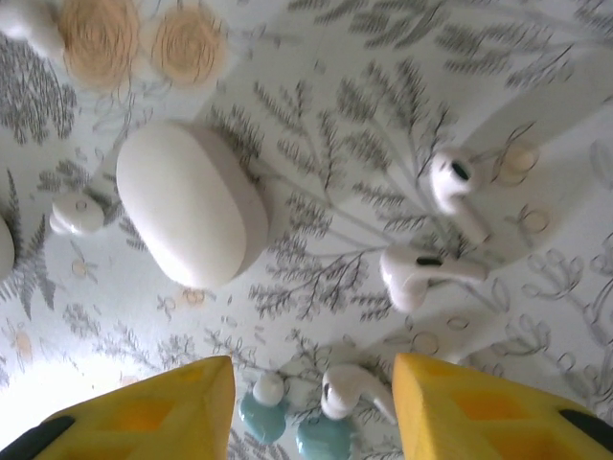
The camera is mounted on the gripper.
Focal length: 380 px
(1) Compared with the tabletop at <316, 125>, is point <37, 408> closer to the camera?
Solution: Nope.
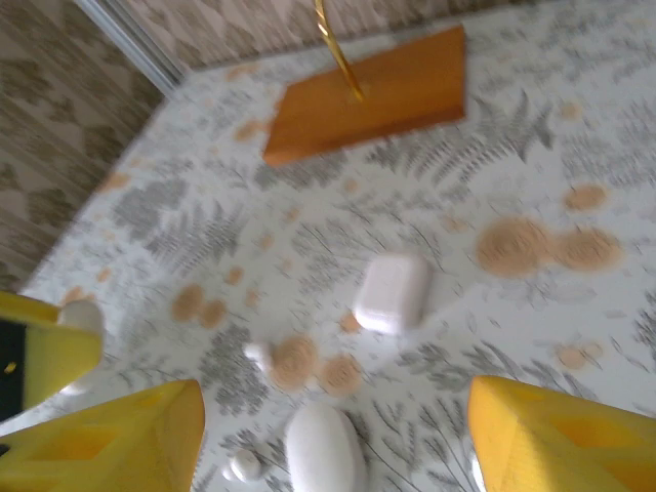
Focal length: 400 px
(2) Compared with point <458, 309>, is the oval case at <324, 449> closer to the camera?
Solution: Yep.
